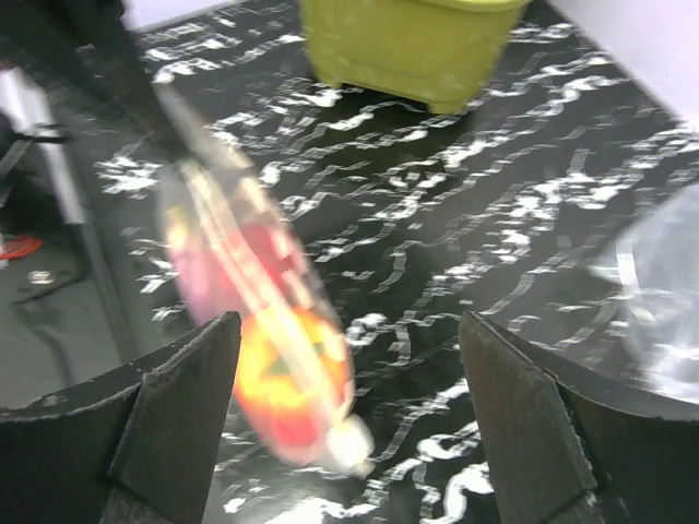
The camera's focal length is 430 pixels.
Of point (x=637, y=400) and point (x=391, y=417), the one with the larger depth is point (x=391, y=417).
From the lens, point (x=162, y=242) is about 466 mm away.
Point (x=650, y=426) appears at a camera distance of 55 mm.
